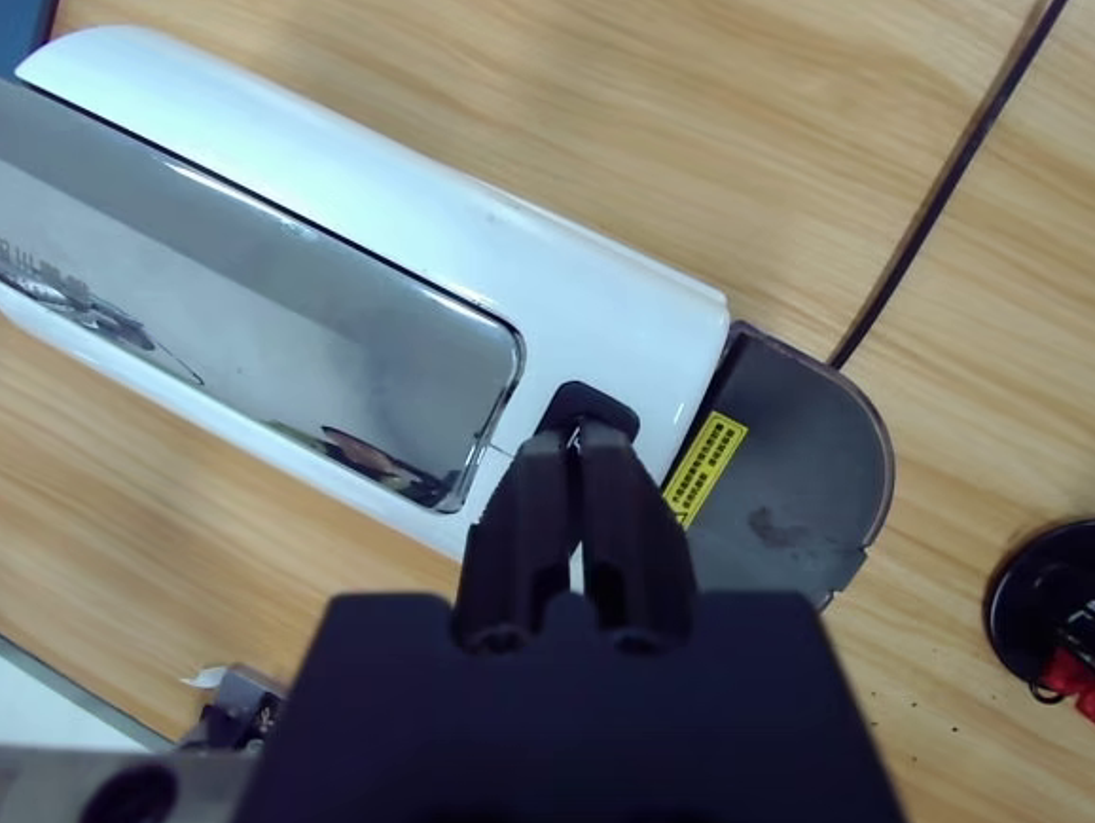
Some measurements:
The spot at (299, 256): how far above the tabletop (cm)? 22.0 centimeters
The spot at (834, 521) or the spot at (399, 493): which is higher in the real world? the spot at (399, 493)
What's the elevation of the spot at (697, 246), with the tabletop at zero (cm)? 0.0 centimeters
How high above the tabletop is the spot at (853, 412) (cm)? 16.9 centimeters
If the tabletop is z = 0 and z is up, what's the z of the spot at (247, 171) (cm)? 21.6 centimeters
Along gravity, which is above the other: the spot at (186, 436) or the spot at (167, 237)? the spot at (167, 237)
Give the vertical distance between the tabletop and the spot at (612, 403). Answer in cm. 21.6 centimeters
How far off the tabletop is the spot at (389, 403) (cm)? 22.2 centimeters
